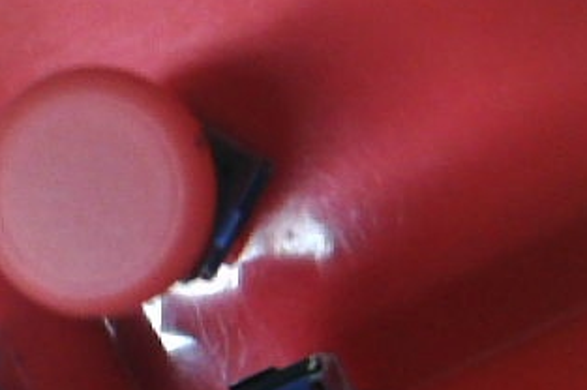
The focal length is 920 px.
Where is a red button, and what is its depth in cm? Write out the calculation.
Location: (92, 173)
Edge pixels: (95, 70), (95, 314)
Size in the image = 314 − 70 = 244 px
Physical size ≈ 3.8 cm
Distance = focal length × physical size ÷ size in the image = 920 × 3.8 ÷ 244 = 14.3 cm
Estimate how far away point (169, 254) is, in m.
0.142
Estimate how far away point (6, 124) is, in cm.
14.4
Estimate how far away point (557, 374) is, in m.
0.187
